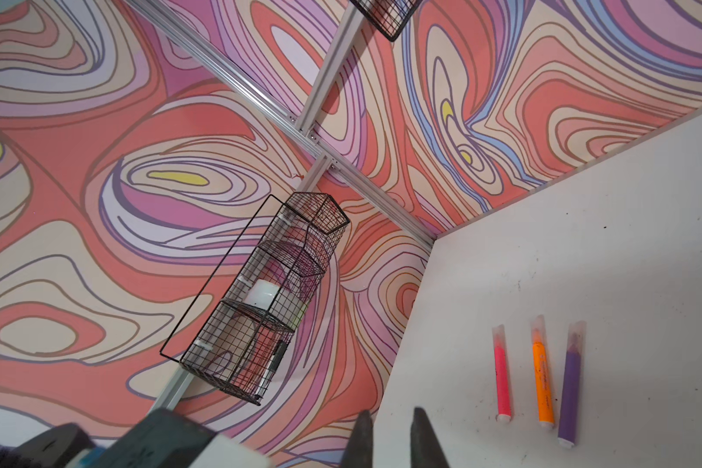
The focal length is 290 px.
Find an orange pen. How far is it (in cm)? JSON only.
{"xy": [539, 329], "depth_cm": 41.6}
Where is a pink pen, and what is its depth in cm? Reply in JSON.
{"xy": [504, 402], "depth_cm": 39.2}
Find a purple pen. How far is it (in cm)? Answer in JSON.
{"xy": [567, 429], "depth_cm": 31.5}
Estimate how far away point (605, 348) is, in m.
0.336
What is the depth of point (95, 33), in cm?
57.2
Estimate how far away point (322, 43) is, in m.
0.570
